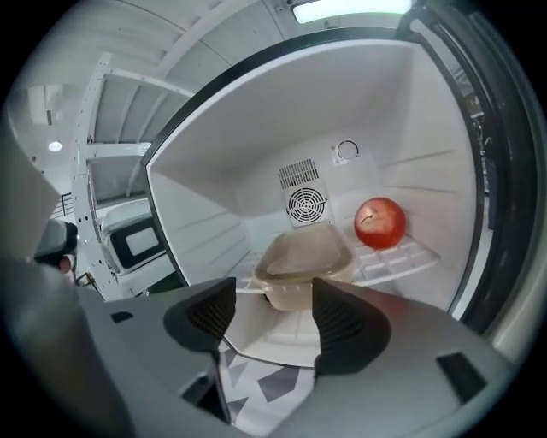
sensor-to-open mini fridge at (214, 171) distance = 26.6cm
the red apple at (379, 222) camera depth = 14.8cm
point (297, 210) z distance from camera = 29.3cm
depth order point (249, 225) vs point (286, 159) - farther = point (249, 225)
